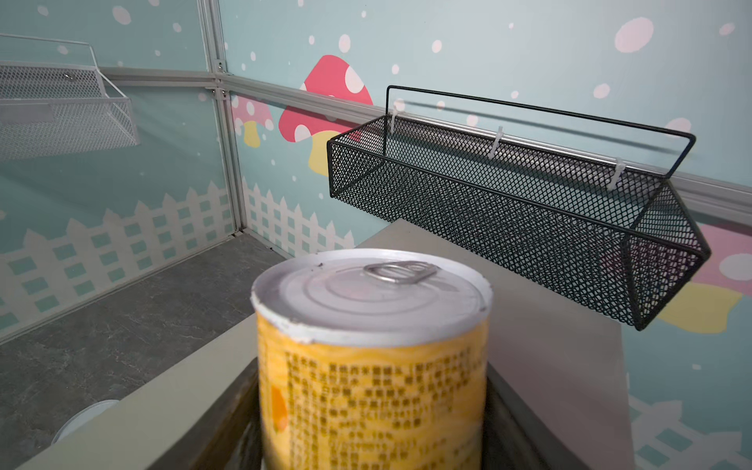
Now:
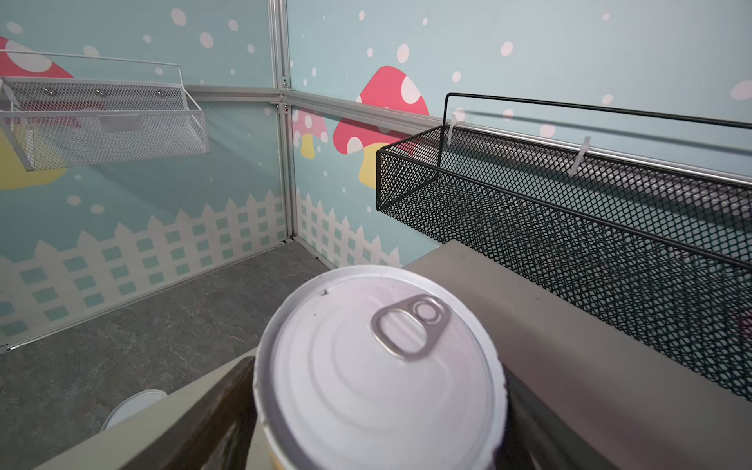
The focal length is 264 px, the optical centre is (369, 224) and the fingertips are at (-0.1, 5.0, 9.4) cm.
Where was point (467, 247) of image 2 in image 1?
[414, 225]
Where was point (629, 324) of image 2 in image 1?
[554, 281]
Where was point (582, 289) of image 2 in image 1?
[512, 255]
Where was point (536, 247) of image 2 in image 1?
[474, 222]
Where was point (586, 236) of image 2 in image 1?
[509, 211]
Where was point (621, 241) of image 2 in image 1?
[537, 215]
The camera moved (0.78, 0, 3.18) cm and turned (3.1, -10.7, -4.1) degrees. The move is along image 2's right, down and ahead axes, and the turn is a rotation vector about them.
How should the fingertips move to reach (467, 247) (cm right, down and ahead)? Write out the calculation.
Same point in image 1: (414, 225)
Lens distortion: small
Without the rotation = (414, 225) rotated by (-3.1, 10.7, 4.1) degrees = (466, 245)
Shift in y = 245 - 247 = -2 px, too small to triangulate
Depth ~ 25.2 cm
Right of the camera = (x - centre x) * depth / focal length = (467 - 369) * 25.2 / 264 = 9.4 cm
Down from the camera = (y - centre y) * depth / focal length = (247 - 224) * 25.2 / 264 = 2.2 cm
Offset = (right, down, depth) - fingertips = (9.4, 2.2, 25.2) - (-0.1, 5.0, 9.4) = (9.5, -2.8, 15.8) cm
Between the fingers? no
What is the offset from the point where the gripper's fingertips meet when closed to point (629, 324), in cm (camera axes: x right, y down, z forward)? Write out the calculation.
Same point in image 1: (554, 281)
Lens distortion: small
Without the rotation = (554, 281) rotated by (-3.1, 10.7, 4.1) degrees = (637, 325)
Shift in x = 637 - 629 = 8 px, too small to triangulate
Depth ~ 19.2 cm
Right of the camera ~ 19.0 cm
Down from the camera ~ 6.9 cm
Offset = (right, down, depth) - fingertips = (19.0, 6.9, 19.2) - (-0.1, 5.0, 9.4) = (19.1, 1.9, 9.8) cm
Between the fingers? no
